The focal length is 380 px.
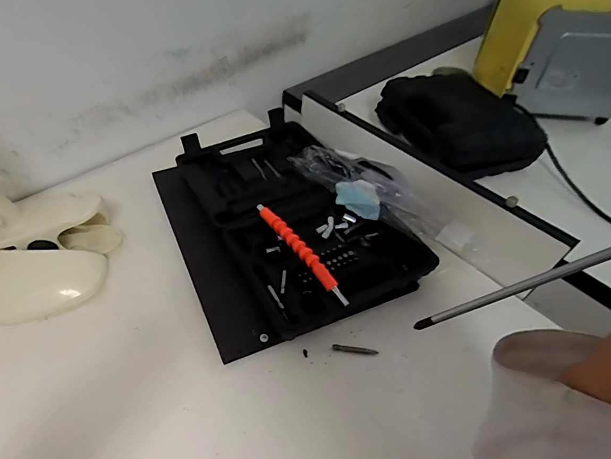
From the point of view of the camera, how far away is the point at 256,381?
383mm

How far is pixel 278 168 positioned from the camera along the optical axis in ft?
1.929

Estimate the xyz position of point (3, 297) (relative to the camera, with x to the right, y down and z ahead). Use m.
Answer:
(-0.345, 0.078, 0.392)

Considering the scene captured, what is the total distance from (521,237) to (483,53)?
52.3cm

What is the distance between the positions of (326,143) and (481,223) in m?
0.253

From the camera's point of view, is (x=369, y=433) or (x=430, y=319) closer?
(x=430, y=319)

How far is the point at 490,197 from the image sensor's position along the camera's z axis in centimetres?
46.9

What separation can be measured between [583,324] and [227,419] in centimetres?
46.6

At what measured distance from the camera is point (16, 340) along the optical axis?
376mm

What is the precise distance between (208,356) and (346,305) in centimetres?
15.6

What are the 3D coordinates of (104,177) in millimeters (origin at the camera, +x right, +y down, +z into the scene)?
(-331, -84, 598)

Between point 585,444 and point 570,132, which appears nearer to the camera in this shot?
point 585,444

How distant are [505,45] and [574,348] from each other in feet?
2.022

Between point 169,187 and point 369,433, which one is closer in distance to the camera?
point 369,433

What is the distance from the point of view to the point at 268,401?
1.235 ft

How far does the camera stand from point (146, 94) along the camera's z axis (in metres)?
0.591

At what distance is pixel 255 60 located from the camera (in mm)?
705

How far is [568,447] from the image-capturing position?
0.817ft

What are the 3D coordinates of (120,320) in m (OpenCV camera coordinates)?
(-0.214, 0.104, 0.410)

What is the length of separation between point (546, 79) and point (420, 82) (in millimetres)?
200

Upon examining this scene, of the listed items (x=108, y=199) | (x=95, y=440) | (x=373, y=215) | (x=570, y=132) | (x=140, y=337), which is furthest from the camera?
(x=570, y=132)

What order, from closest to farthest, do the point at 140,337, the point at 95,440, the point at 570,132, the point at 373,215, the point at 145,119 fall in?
the point at 95,440
the point at 140,337
the point at 373,215
the point at 145,119
the point at 570,132

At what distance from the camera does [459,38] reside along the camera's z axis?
890mm
